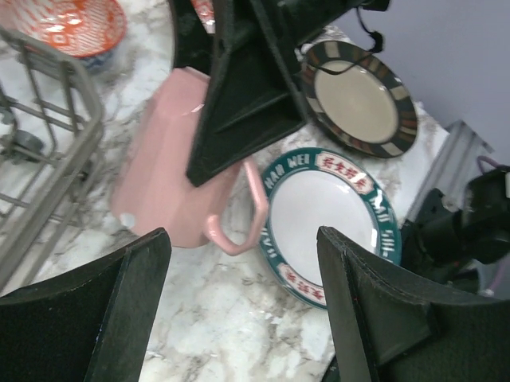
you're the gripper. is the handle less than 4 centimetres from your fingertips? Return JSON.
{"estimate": false}

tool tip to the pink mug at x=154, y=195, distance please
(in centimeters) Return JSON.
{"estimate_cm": 7.9}

